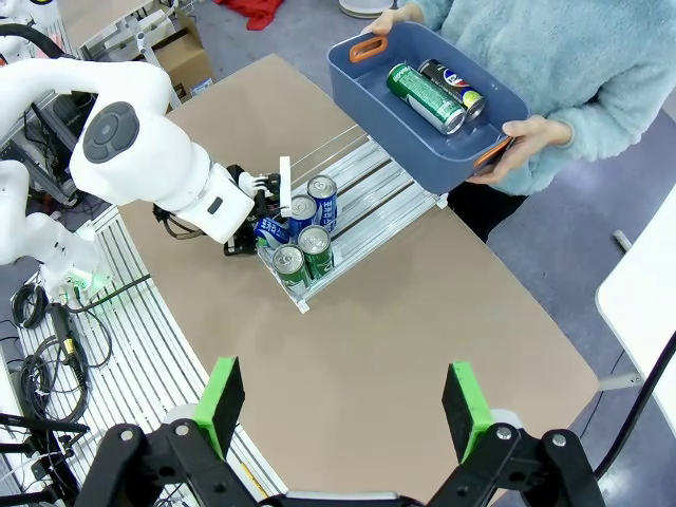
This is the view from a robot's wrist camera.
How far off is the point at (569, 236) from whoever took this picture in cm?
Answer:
170.8
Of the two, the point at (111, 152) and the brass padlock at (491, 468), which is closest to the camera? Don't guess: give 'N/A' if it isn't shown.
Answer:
N/A
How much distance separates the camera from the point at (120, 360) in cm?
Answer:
82.4
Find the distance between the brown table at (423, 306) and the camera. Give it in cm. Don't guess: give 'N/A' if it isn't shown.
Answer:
70.6
